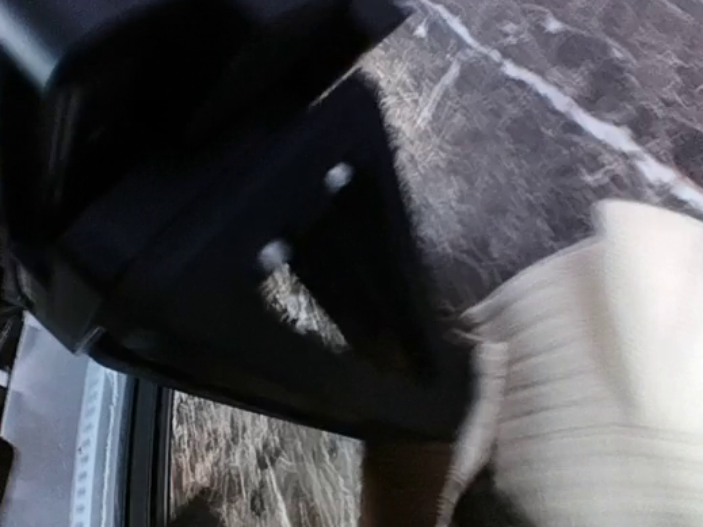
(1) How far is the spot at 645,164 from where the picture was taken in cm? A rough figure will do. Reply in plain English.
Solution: About 10 centimeters from the camera.
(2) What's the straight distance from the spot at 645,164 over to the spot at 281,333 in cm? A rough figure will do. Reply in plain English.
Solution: About 10 centimeters apart.
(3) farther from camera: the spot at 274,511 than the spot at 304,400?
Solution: Yes
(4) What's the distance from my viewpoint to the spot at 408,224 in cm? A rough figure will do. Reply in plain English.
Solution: I'd say 9 centimeters.
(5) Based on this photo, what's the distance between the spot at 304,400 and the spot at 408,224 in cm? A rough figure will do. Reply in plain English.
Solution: Somewhere around 4 centimeters.
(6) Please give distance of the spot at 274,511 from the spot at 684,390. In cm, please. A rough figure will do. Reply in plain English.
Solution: I get 12 centimeters.
